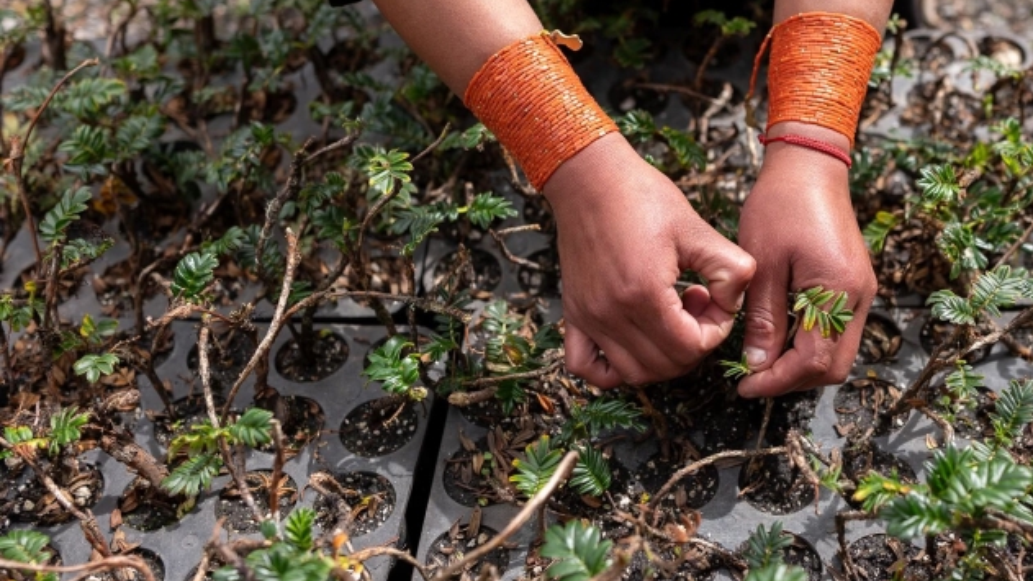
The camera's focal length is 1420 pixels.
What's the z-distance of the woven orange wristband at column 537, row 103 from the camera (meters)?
0.879 meters

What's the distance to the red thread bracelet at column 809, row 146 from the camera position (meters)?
0.899 meters

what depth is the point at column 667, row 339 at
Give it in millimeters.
842 millimeters

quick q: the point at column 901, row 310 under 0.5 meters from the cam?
No

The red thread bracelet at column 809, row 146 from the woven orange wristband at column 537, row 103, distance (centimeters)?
17.3 centimeters

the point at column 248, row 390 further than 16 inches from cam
Yes

